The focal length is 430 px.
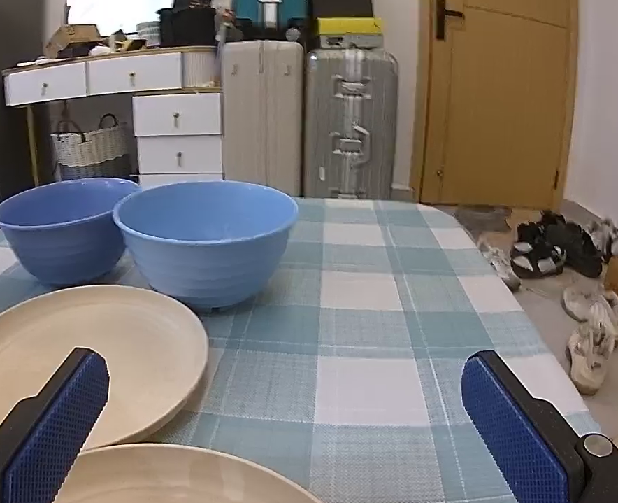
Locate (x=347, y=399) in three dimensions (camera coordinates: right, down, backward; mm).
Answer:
(29, 108, -301)

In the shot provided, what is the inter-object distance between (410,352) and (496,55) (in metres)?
2.18

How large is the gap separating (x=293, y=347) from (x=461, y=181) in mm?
2151

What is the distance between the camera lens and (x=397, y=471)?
0.24 metres

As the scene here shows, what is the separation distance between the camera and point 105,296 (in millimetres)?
372

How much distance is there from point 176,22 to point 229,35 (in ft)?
0.88

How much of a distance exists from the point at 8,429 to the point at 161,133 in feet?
5.76

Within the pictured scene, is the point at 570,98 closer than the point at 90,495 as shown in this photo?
No

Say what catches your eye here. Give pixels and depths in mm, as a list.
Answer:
- white dresser (140,101): 1592 mm
- table (377,325): 392 mm
- tan door (500,31): 1919 mm

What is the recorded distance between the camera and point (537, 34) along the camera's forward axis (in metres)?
1.91

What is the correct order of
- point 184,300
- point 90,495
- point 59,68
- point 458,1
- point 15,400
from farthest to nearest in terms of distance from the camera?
point 458,1 > point 59,68 > point 184,300 > point 15,400 > point 90,495

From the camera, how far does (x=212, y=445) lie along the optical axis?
0.25 metres

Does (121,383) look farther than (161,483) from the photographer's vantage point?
Yes

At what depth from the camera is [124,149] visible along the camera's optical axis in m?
1.82

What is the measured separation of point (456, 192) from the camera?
229.5cm

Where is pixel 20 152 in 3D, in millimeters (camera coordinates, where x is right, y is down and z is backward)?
(-1466, -498, -1788)

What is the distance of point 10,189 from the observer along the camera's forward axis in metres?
1.75

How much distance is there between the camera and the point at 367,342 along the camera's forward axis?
369 millimetres
